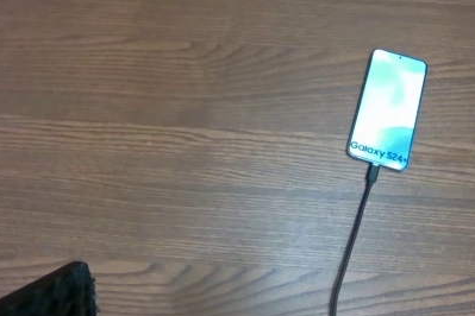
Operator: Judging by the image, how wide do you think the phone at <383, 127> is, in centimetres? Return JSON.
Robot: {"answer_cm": 7.5}
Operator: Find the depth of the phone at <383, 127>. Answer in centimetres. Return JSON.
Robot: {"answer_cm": 48.2}
